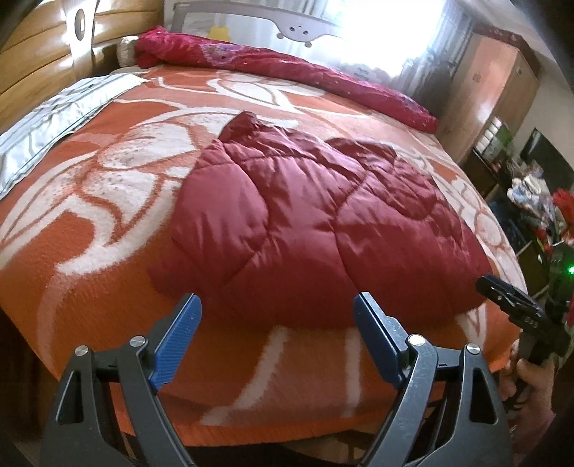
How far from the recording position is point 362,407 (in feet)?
0.63

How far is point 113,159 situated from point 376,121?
37.41 inches

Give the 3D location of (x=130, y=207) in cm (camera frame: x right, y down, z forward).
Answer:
(-20.4, -3.9, 26.0)

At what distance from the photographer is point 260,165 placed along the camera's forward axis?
228mm

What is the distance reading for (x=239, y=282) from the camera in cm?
16.1

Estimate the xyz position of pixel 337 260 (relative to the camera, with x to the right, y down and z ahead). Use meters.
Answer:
(0.050, 0.021, 0.179)

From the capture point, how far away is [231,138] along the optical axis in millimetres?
295

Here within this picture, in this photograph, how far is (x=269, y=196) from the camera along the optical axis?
0.667 feet

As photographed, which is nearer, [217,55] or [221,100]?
[221,100]

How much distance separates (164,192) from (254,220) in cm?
19.1

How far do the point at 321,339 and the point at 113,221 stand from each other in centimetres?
30.0

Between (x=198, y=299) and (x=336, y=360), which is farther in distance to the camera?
(x=336, y=360)

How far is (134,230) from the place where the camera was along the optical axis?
0.789 ft

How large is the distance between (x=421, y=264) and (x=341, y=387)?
16.3 cm

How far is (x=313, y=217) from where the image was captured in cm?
19.3

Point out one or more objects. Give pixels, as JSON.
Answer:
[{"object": "grey cloth", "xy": [54, 119]}]

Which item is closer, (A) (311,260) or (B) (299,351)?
(A) (311,260)

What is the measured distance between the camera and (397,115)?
0.98m
